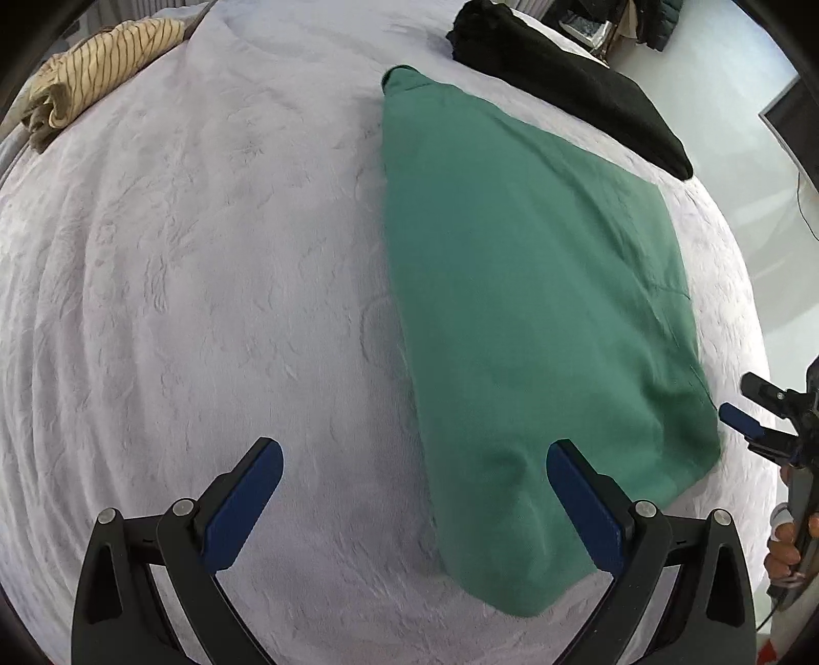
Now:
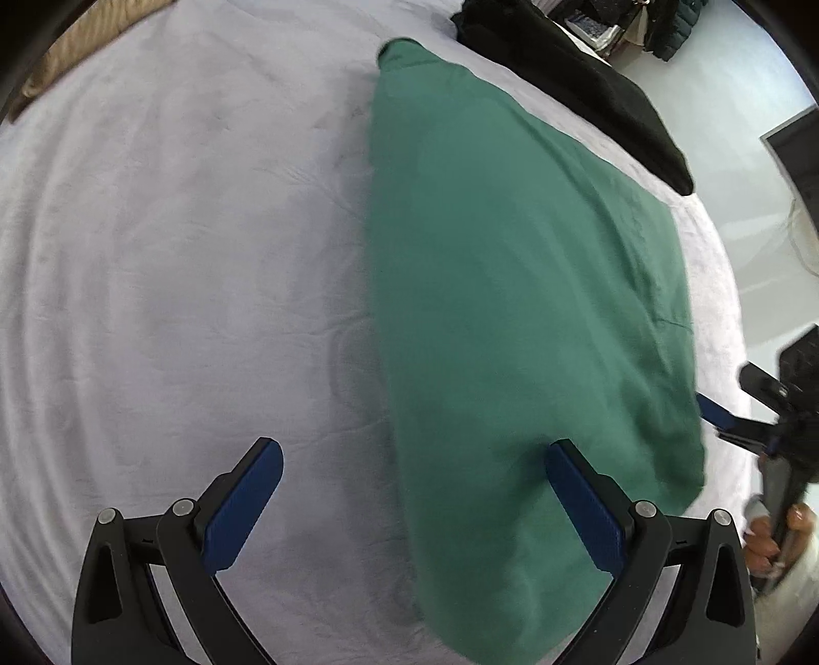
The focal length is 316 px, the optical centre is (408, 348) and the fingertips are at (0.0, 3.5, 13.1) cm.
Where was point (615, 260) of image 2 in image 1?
[600, 235]
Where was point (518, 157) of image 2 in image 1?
[500, 157]
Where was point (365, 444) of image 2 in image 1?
[392, 398]
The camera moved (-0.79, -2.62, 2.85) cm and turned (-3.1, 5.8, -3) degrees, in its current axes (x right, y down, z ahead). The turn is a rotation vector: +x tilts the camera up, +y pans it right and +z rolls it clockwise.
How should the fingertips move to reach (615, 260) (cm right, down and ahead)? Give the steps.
In image 1: (600, 235)
Lens distortion: large, but it has little effect on this depth
With the camera's turn undone = (600, 235) rotated by (3.1, -5.8, 3) degrees = (568, 231)
Parallax in x = 568 - 615 = -47 px
Pixels from centre = 568 - 408 = 160 px
Depth = (focal length × move right - pixels from centre × move ahead) / parallax = (316 × (-0.79) - 160 × 2.85) / (-47) = (-249.64 - 456) / (-47) = -705.64 / (-47) = 15.0 cm
Right of the camera ≈ 12.0 cm
Down from the camera ≈ -5.1 cm
From the fingertips = (right, down, depth) - fingertips = (12.0, -5.1, 15.0) - (0.0, 3.5, 13.1) = (12.0, -8.6, 1.9) cm
Between the fingers? no
